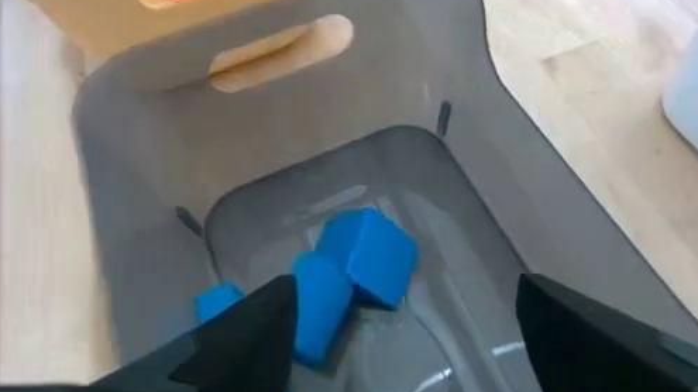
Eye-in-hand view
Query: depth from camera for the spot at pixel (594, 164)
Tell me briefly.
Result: Relative to the camera, the spot at pixel (594, 164) sits at a depth of 0.208 metres.
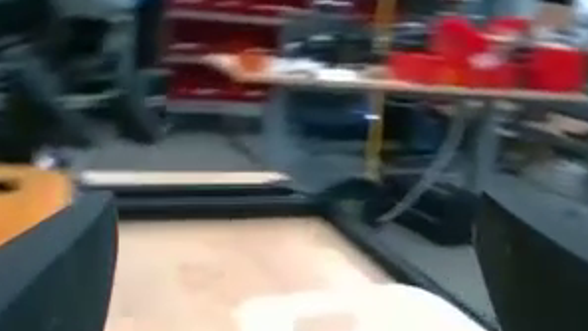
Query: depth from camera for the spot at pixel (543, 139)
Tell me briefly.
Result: Relative to the camera, the spot at pixel (543, 139) sits at a depth of 4.315 metres.
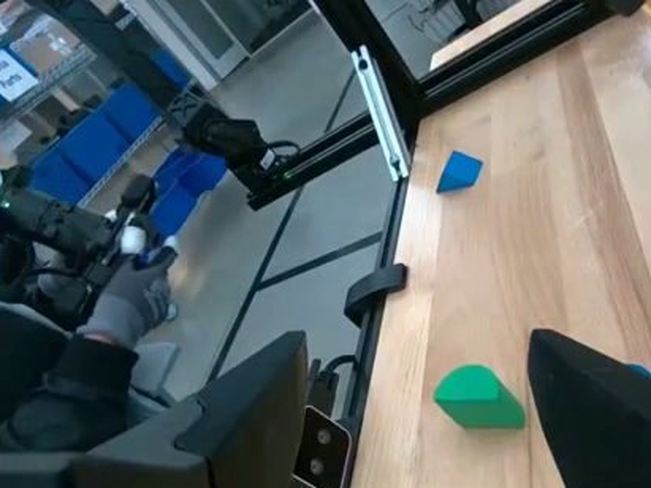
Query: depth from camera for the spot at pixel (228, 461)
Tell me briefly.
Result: Relative to the camera, the spot at pixel (228, 461) sits at a depth of 0.063 metres.
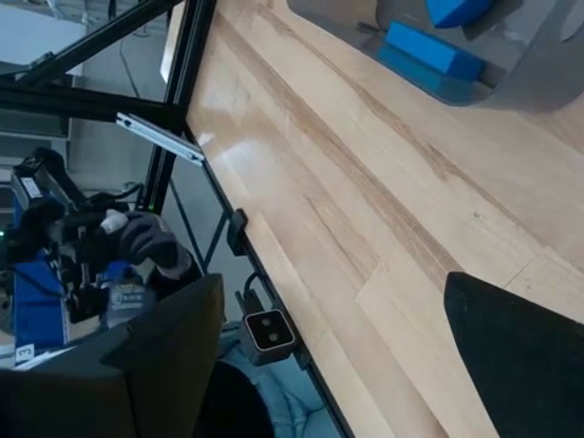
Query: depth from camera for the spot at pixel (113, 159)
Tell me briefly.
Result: Relative to the camera, the spot at pixel (113, 159) sits at a depth of 3.679 metres.
